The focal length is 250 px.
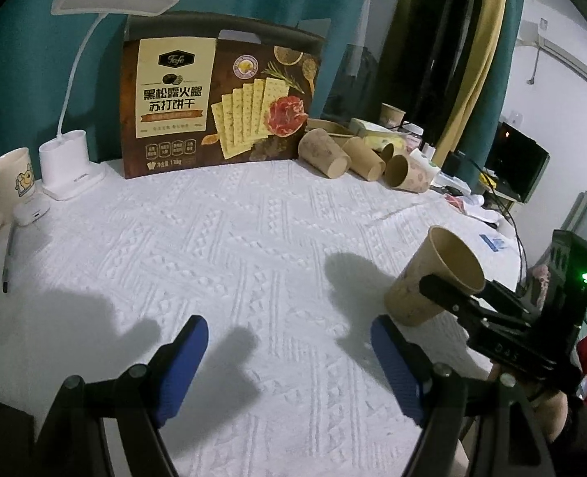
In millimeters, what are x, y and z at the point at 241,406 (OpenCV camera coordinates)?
(-35, 114, 141)

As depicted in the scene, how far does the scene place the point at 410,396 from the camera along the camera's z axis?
2.60 inches

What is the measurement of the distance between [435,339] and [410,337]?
0.03 m

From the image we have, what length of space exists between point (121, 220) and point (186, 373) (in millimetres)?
245

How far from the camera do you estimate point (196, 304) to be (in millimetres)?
197

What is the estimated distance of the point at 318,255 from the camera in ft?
0.92

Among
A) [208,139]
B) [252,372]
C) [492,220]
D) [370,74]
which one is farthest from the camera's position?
[370,74]

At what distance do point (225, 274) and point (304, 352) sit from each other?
0.337 ft

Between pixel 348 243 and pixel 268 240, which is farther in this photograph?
pixel 348 243

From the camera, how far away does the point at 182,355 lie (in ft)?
0.27

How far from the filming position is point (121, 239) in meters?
0.23

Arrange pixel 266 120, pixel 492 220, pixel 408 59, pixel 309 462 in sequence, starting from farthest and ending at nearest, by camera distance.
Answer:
1. pixel 408 59
2. pixel 492 220
3. pixel 266 120
4. pixel 309 462

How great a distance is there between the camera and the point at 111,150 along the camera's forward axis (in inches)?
14.63

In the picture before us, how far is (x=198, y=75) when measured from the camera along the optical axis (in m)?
0.29

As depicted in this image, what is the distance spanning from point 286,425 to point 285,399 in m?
0.02

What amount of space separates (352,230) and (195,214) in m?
0.20

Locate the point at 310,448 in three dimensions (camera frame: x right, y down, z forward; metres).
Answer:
(0.013, 0.140, 0.126)

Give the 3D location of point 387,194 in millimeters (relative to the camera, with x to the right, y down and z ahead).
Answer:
(181, -85, 459)

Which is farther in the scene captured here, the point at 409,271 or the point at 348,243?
the point at 348,243

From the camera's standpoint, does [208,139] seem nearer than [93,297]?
No

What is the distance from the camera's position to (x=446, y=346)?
21.4 centimetres

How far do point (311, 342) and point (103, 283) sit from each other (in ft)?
0.65

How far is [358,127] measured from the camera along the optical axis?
1.795 ft
